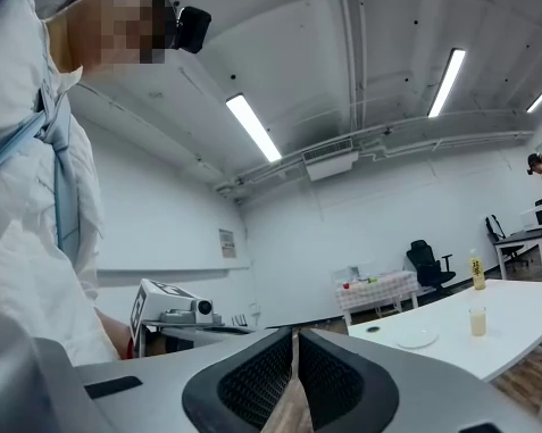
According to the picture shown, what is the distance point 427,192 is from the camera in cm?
242.8

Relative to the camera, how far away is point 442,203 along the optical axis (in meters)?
2.262

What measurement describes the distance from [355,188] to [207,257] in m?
2.819

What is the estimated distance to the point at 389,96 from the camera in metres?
2.049

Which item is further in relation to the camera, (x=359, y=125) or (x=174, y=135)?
(x=359, y=125)

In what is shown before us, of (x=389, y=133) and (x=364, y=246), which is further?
(x=364, y=246)

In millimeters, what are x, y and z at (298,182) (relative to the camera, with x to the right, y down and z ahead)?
(542, -700, 3447)

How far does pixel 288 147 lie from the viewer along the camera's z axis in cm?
298.1

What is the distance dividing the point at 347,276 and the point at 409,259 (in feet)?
3.880

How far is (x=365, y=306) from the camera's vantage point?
2.390 meters

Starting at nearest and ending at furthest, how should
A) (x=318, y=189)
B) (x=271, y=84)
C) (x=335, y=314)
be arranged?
(x=271, y=84), (x=335, y=314), (x=318, y=189)

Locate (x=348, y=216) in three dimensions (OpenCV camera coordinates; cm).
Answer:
(139.6, -2.6, 291.2)

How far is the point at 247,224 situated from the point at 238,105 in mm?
2448

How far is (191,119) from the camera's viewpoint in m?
2.021

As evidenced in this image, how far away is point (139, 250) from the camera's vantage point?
159.8cm

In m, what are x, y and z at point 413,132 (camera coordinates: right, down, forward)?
(2.631, -1.745, 2.521)

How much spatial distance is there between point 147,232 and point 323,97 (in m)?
2.780

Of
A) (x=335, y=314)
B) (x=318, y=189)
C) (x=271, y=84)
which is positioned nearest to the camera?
(x=271, y=84)

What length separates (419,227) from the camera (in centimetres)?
235.6

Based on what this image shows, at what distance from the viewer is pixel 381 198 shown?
2.759 meters

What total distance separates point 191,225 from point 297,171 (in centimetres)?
222.8

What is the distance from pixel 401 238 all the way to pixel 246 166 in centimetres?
305.1

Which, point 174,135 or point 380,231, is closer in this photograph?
point 174,135
